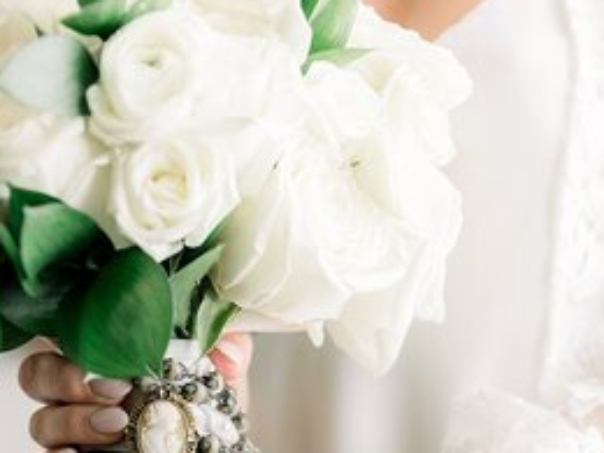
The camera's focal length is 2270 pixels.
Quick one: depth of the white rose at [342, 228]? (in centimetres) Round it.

about 85 centimetres

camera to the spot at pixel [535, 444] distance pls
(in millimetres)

about 981 millimetres

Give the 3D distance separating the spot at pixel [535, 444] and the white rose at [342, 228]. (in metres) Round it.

about 0.18 metres

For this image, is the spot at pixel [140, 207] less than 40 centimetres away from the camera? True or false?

false

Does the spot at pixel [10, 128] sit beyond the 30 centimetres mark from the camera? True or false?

true

